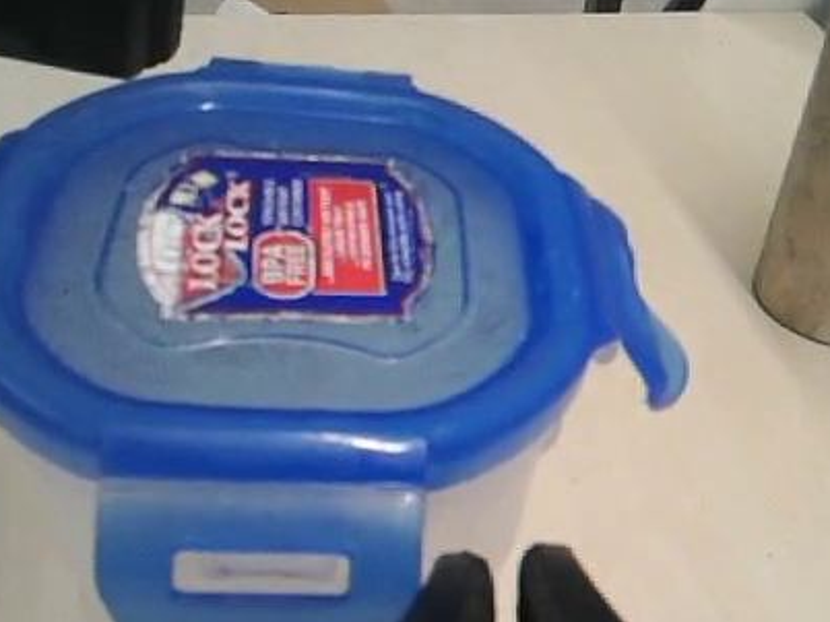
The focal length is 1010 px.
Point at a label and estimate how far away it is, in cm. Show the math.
Pixel: (248, 232)
Edge pixels: (139, 235), (428, 235)
Size in pixels = 428 − 139 = 289 px
Actual size ≈ 3.8 cm
Depth = focal length × actual size / size in pixels = 1010 × 3.8 / 289 = 13.3 cm
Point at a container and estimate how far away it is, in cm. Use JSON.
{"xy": [294, 308], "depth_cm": 12.5}
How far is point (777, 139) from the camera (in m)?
0.522
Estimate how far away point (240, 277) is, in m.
0.128
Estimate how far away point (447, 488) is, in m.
0.116
